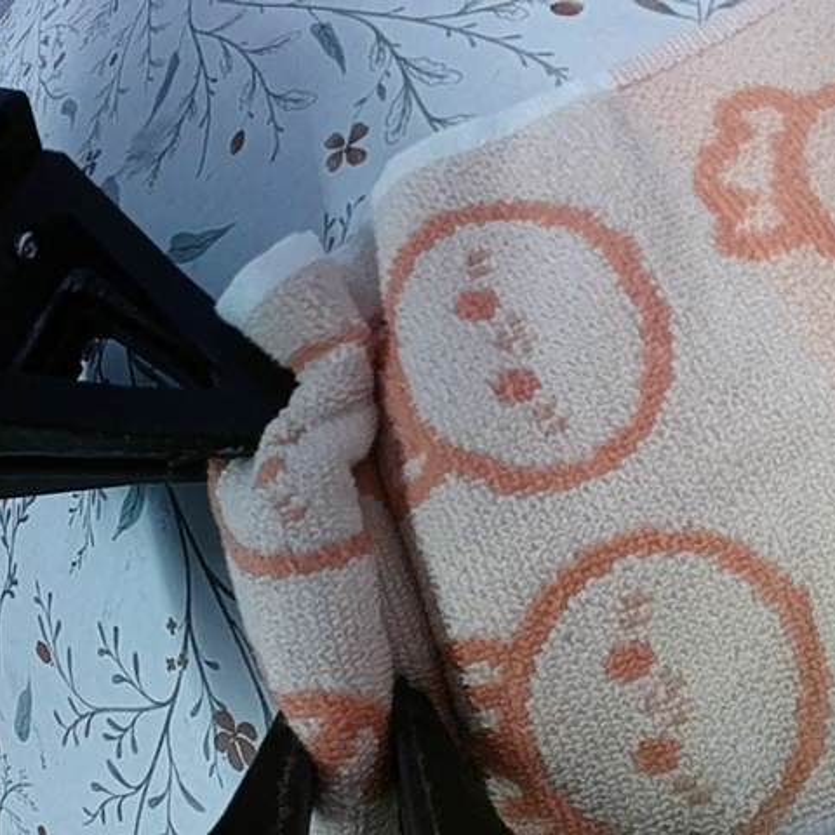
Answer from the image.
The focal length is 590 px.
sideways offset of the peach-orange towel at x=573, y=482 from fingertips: 33 mm right
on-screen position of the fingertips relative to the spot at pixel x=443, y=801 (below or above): above
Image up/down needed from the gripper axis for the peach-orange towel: up
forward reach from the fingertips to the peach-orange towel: 11 mm
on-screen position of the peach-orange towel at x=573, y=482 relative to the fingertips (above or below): above
